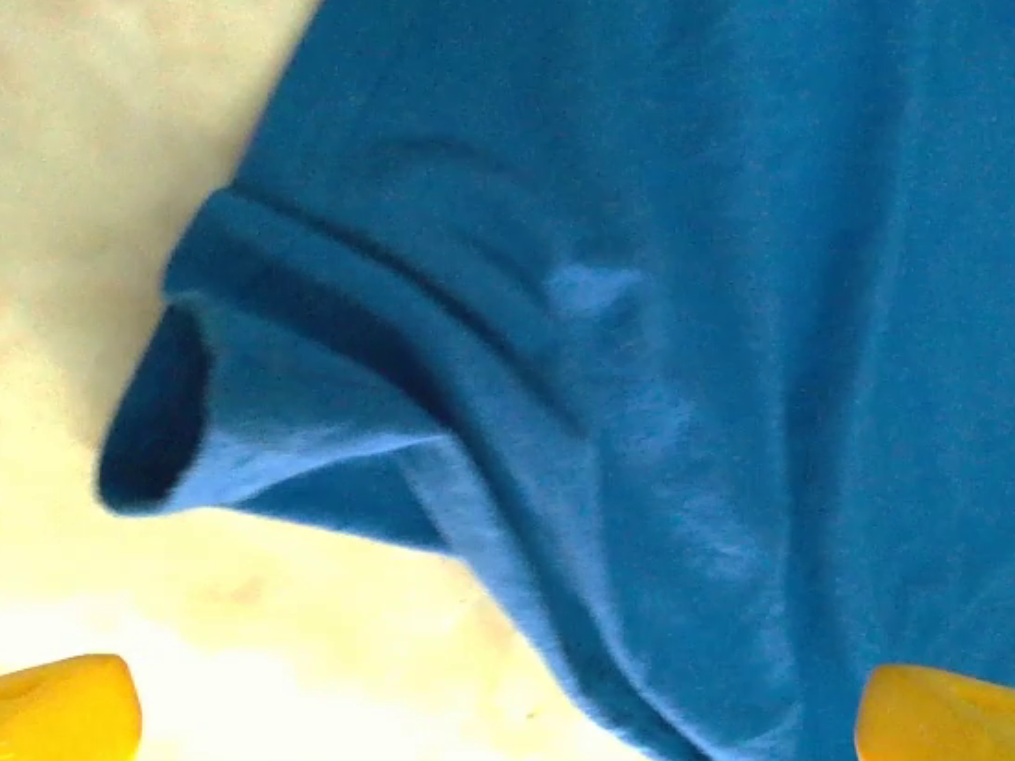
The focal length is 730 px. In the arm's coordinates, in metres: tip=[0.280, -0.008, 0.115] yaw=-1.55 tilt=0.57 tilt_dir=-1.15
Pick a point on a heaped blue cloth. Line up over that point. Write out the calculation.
Heaped blue cloth: at (670, 305)
Going straight down, the gripper lands at: (294, 491)
Offset right in the picture ≈ 0.111 m
Offset up in the picture ≈ 0.041 m
Picture right, in the arm's axes = (cos(yaw), sin(yaw)) = (cos(-1.55), sin(-1.55)) = (0.021, -1.000)
Picture up, in the arm's axes = (-sin(yaw), cos(yaw)) = (1.000, 0.021)
Move = offset right * picture right + offset up * picture up = 0.111 * (0.021, -1.000) + 0.041 * (1.000, 0.021) = (0.043, -0.110) m
New position = tip + move = (0.280, -0.008) + (0.043, -0.110) = (0.323, -0.118) m
Length of the move = sqrt(0.043^2 + (-0.110)^2) = 0.118 m
Already lined up (within 0.02 m)? 0.118 >= 0.02, so no
